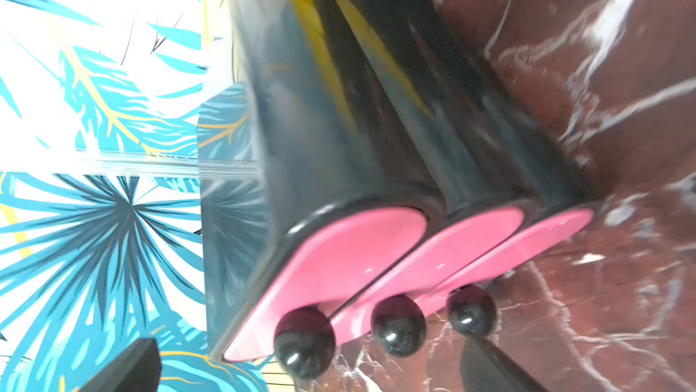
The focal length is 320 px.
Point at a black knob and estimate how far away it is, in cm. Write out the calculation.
Location: (397, 321)
Endpoints: (374, 335), (424, 318)
Size in pixels = √((424 − 374)² + (335 − 318)²) = 53 px
Real size ≈ 2.9 cm
Depth = focal length × real size / size in pixels = 320 × 2.9 / 53 = 17.5 cm
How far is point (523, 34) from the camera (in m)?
0.220
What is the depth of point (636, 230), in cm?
16.4
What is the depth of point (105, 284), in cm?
55.2
